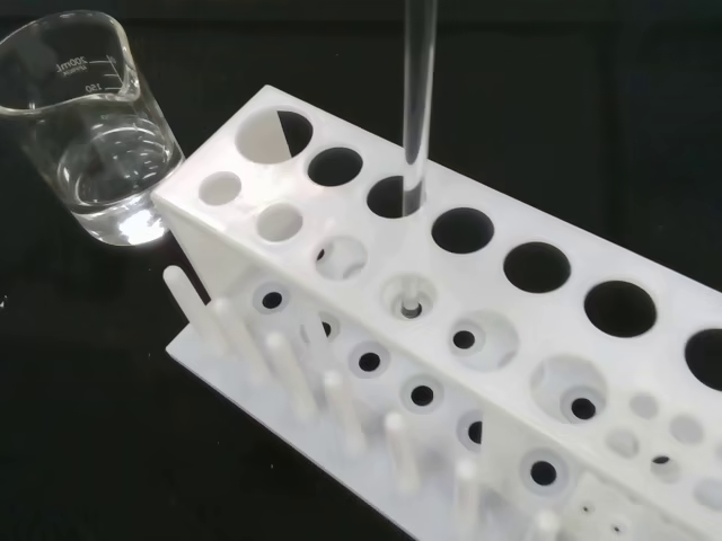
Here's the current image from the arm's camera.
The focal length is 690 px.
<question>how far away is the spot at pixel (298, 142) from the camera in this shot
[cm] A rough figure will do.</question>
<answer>29 centimeters</answer>
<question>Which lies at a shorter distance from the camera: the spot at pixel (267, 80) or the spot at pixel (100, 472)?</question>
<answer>The spot at pixel (100, 472)</answer>
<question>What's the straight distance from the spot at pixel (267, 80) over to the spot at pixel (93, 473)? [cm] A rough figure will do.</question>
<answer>25 centimeters</answer>
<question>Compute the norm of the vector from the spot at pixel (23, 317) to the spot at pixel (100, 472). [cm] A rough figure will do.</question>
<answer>10 centimeters</answer>
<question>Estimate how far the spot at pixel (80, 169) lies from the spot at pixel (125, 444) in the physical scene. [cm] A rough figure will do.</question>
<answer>13 centimeters</answer>
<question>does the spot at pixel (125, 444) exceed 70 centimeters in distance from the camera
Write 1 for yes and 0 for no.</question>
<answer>0</answer>
